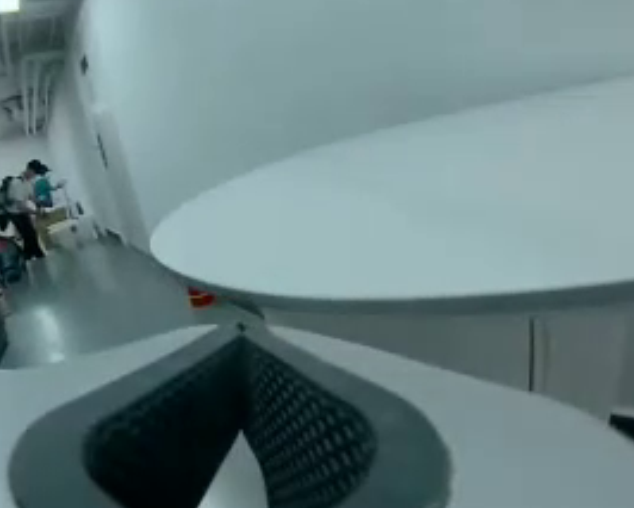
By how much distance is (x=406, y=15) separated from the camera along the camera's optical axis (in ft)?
2.014

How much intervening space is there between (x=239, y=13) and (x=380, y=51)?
0.539 m

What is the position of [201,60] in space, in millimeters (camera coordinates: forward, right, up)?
(1172, -429, 720)

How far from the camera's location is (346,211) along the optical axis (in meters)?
0.252

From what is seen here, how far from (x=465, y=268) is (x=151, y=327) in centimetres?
186.7

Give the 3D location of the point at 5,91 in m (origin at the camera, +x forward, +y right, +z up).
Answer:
(2.907, -3.579, 1.681)

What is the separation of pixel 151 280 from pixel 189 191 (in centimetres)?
95.0

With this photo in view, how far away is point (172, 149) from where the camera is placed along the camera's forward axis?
5.479ft

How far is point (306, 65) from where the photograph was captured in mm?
855

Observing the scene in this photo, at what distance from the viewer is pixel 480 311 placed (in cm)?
12.9

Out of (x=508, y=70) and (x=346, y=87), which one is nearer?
(x=508, y=70)

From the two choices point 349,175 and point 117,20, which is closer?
point 349,175

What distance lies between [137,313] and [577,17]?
7.145 feet

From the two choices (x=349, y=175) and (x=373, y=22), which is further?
(x=373, y=22)

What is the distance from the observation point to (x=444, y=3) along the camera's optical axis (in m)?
0.553

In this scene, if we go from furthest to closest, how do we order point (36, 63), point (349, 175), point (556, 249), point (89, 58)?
point (36, 63) → point (89, 58) → point (349, 175) → point (556, 249)

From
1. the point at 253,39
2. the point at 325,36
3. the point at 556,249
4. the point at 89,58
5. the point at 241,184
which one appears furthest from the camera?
the point at 89,58

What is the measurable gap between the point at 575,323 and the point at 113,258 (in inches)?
133.91

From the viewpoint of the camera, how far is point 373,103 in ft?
2.543

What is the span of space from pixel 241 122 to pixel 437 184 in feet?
3.461

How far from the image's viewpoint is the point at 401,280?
0.498 ft

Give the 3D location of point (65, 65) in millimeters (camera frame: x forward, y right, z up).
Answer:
(2879, -2679, 1899)

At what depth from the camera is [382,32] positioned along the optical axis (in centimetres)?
66.8
